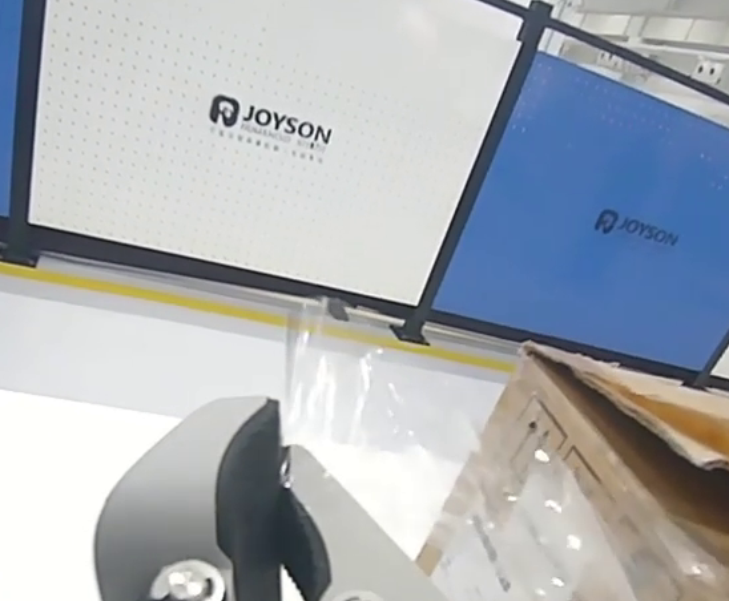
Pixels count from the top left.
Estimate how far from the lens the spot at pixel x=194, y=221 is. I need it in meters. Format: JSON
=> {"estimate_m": 2.25}
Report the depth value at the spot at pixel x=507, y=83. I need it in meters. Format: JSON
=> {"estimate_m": 2.35}
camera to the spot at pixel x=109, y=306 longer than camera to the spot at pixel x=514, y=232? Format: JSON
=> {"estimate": false}
